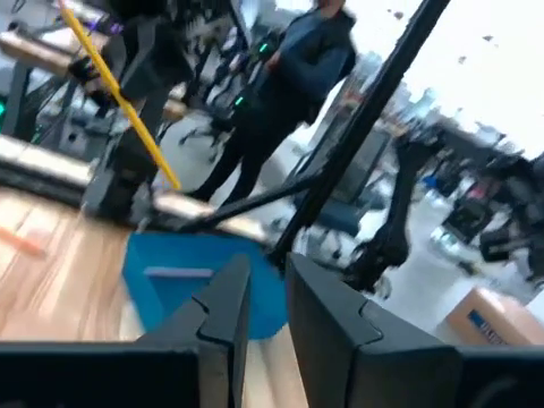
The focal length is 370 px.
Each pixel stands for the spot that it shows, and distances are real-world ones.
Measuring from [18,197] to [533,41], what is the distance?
14.033 ft

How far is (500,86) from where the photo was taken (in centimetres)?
373.5

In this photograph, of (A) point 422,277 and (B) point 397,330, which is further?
(A) point 422,277

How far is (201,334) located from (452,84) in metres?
4.47

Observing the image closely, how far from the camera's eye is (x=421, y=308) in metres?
3.03

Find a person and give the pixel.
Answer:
[282, 91]

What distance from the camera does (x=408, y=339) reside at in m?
0.06

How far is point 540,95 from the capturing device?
3599mm

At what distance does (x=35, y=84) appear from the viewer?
1618 mm

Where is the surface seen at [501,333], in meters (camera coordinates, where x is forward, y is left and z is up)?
(2.564, -1.520, -0.866)

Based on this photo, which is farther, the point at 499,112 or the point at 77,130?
the point at 499,112

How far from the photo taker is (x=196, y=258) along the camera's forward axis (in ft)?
2.17

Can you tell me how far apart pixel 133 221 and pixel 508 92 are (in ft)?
13.45

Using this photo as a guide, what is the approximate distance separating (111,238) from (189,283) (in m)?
0.16

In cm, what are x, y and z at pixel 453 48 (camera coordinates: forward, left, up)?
(386.6, -182.1, 157.2)

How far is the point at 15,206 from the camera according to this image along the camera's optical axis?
57.2cm

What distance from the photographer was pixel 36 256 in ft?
1.67

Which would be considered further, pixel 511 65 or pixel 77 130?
pixel 511 65
